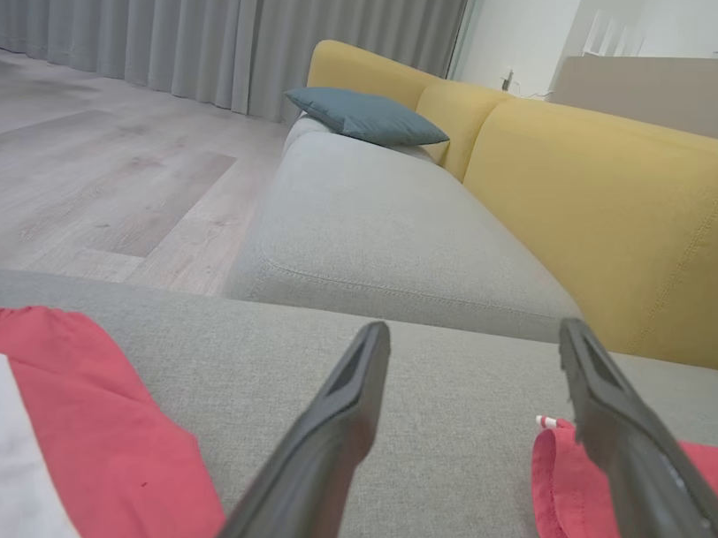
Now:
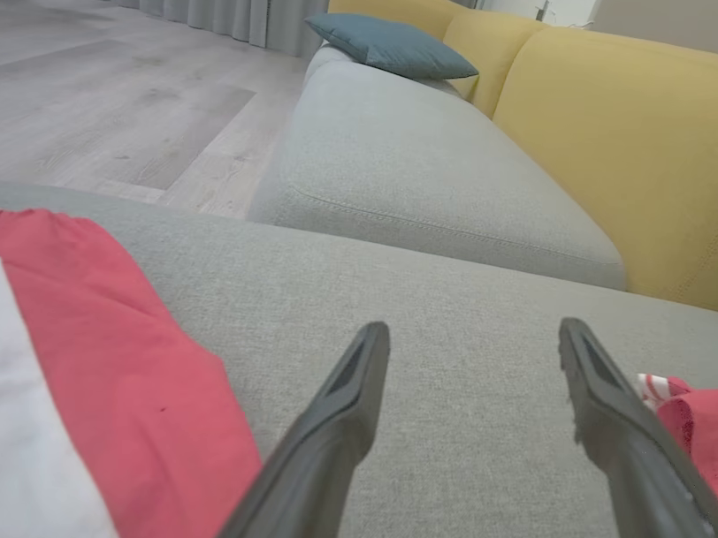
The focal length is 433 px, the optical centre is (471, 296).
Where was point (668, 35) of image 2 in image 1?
[620, 105]
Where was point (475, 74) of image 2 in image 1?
[446, 140]
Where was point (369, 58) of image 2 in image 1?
[345, 129]
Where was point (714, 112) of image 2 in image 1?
[654, 180]
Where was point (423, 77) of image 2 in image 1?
[396, 144]
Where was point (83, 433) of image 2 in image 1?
[77, 507]
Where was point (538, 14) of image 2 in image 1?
[504, 84]
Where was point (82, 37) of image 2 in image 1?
[67, 108]
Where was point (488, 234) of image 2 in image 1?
[452, 297]
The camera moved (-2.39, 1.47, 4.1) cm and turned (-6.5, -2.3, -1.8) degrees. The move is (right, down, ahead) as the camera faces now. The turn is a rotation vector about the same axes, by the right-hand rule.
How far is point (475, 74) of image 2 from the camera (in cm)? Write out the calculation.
In image 1: (446, 140)
Lens distortion: small
Without the rotation = (446, 140) rotated by (6.5, 2.3, 1.8) degrees = (469, 82)
Shift in y = 82 - 74 = 8 px, too small to triangulate
Estimated depth ≈ 166.6 cm
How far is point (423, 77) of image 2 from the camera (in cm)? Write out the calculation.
In image 1: (396, 144)
Lens distortion: small
Without the rotation = (396, 144) rotated by (6.5, 2.3, 1.8) degrees = (416, 85)
Shift in y = 85 - 77 = 8 px, too small to triangulate
Estimated depth ≈ 155.8 cm
